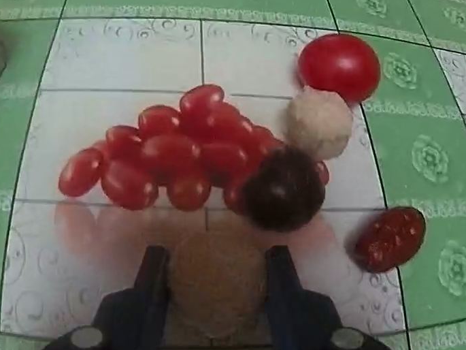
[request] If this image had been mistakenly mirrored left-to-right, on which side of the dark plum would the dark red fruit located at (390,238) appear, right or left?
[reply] Left.
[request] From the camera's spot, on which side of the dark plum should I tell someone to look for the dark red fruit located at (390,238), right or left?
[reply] Right.
